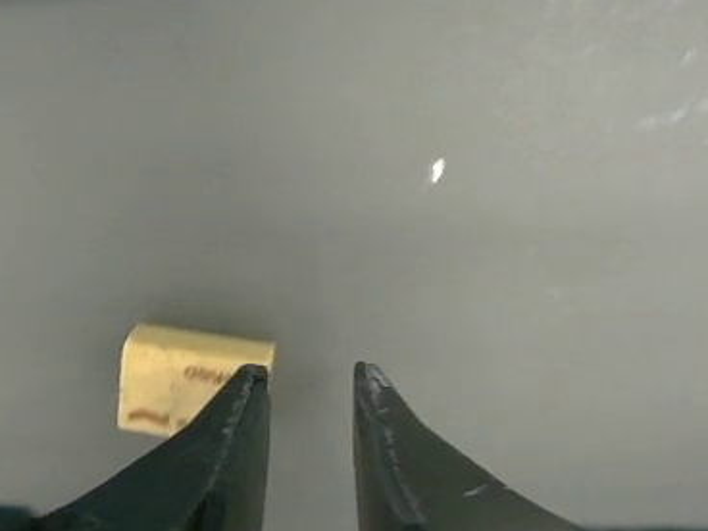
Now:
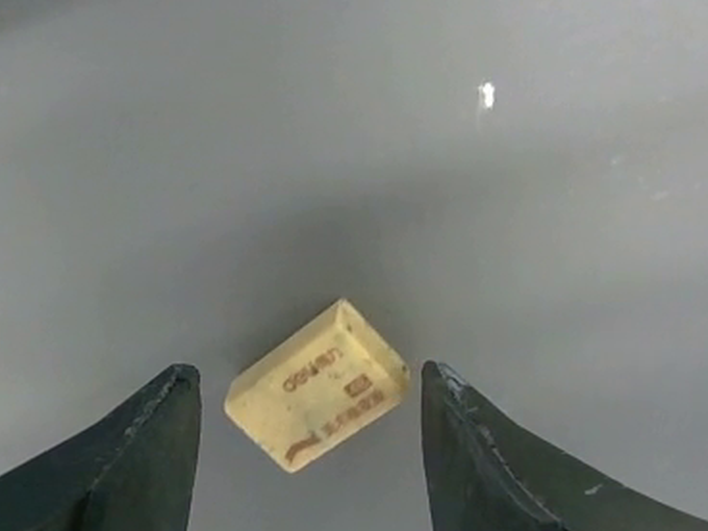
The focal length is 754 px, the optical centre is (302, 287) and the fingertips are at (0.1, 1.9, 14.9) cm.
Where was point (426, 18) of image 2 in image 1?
[402, 94]
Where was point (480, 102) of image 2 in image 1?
[428, 175]
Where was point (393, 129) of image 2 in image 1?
[351, 176]
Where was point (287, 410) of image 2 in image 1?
[169, 385]
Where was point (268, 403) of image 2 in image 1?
[162, 369]
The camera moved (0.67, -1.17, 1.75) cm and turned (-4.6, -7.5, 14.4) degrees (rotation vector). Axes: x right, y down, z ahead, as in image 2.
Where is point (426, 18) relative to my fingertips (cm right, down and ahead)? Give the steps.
In image 1: (402, 94)
Lens distortion: small
Without the rotation = (402, 94) rotated by (4.6, 7.5, -14.4) degrees = (446, -9)
Shift in y = -9 - 18 = -27 px
Pixels from centre = -9 - 287 = -296 px
Depth = (focal length * move down - pixels from centre * move ahead) / shift = (754 * (-1.17) - (-296) * 1.75) / (-27) = (-882.18 - (-518)) / (-27) = -364.18 / (-27) = 13.5 cm
Right of the camera = (x - centre x) * depth / focal length = (426 - 302) * 13.5 / 754 = 2.2 cm
Down from the camera = (y - centre y) * depth / focal length = (18 - 287) * 13.5 / 754 = -4.8 cm
From the fingertips = (right, down, depth) - fingertips = (2.2, -4.8, 13.5) - (0.1, 1.9, 14.9) = (2.1, -6.7, -1.4) cm
Between the fingers? no
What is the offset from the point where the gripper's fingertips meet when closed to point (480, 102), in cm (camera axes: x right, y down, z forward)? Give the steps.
In image 1: (428, 175)
Lens distortion: small
Without the rotation = (428, 175) rotated by (4.6, 7.5, -14.4) degrees = (493, 67)
Shift in y = 67 - 102 = -35 px
Pixels from centre = 67 - 287 = -220 px
Depth = (focal length * move down - pixels from centre * move ahead) / shift = (754 * (-1.17) - (-220) * 1.75) / (-35) = (-882.18 - (-385)) / (-35) = -497.18 / (-35) = 14.2 cm
Right of the camera = (x - centre x) * depth / focal length = (480 - 302) * 14.2 / 754 = 3.4 cm
Down from the camera = (y - centre y) * depth / focal length = (102 - 287) * 14.2 / 754 = -3.5 cm
From the fingertips = (right, down, depth) - fingertips = (3.4, -3.5, 14.2) - (0.1, 1.9, 14.9) = (3.3, -5.4, -0.7) cm
Between the fingers? no
